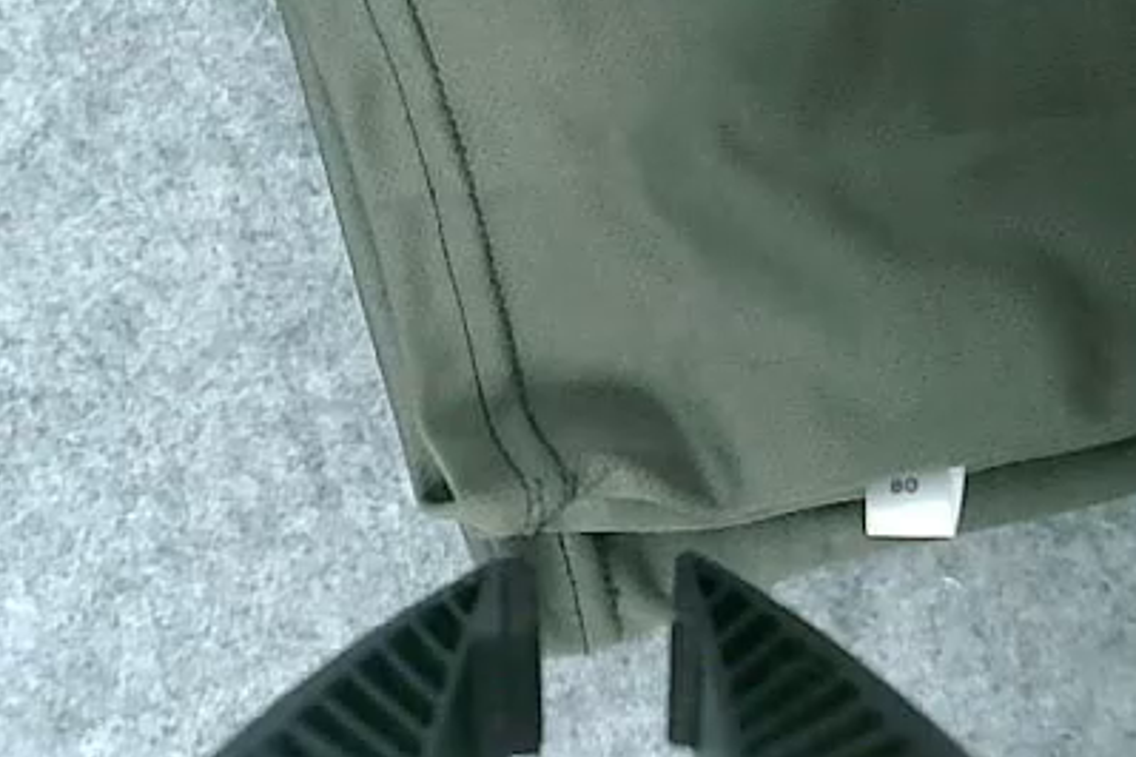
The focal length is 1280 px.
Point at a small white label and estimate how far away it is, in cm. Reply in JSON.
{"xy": [912, 507], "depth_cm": 22.5}
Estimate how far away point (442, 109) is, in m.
0.225
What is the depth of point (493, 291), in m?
0.224
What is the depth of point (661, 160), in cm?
22.2
